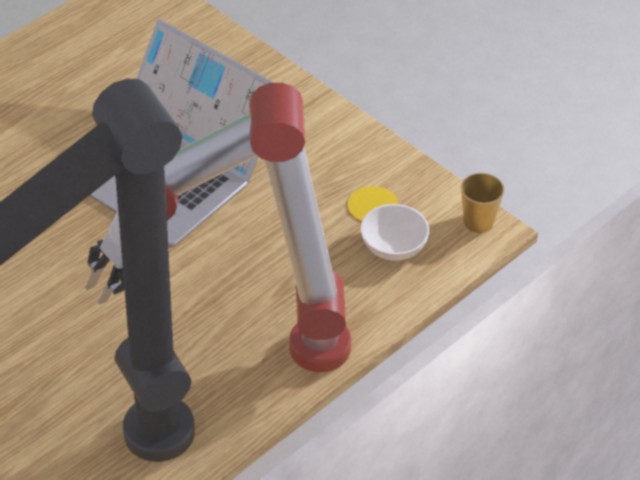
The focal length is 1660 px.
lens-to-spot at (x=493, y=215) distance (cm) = 316
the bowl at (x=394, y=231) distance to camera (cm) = 318
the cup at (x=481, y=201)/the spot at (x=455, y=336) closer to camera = spot at (x=455, y=336)
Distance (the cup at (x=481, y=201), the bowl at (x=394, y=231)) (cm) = 18
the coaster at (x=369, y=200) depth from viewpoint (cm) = 324
